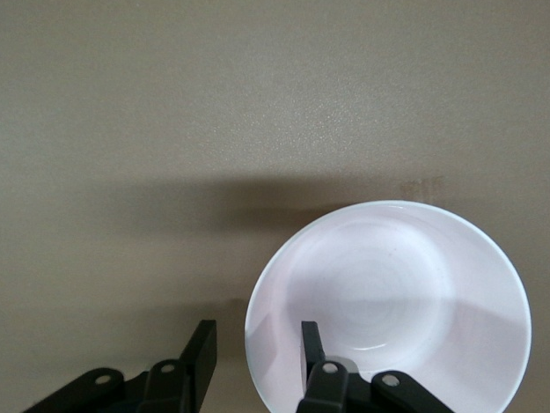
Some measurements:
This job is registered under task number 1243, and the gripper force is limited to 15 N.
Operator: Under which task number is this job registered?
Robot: Task number 1243
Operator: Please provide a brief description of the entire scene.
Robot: A plain white bowl rests on a greyish-beige surface, with soft shadows falling across the area to its left. Two black gripper fingers extend into view from the bottom edge, one of them overlapping the bowl. The bowl appears to be empty.
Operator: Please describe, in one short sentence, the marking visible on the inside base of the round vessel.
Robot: Faint concentric rings are visible on the inside base.
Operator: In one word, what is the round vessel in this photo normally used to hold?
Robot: Food
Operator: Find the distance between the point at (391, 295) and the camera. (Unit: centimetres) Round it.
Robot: 18
